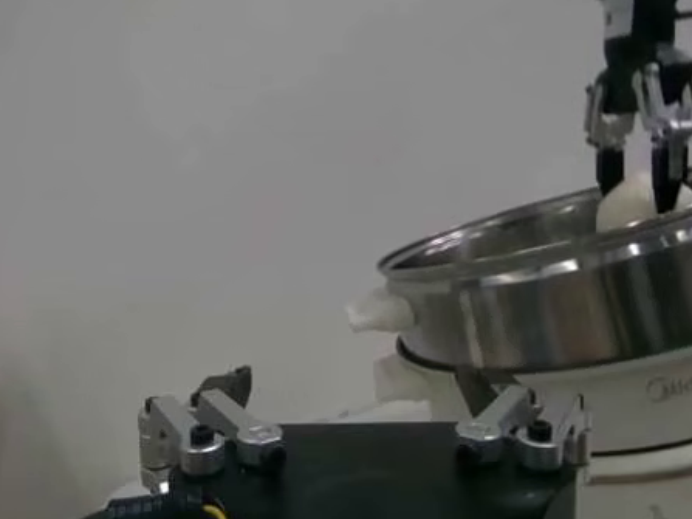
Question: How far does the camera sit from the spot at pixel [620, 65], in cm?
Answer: 40.9 centimeters.

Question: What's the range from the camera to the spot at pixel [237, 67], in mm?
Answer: 687 millimeters.

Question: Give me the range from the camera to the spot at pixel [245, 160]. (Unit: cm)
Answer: 69.7 centimeters.

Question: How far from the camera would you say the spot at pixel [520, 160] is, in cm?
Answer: 71.1 centimeters.

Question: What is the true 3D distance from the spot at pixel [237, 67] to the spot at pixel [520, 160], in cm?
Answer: 40.8 centimeters.

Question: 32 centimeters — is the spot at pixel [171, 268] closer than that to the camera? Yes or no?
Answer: No.

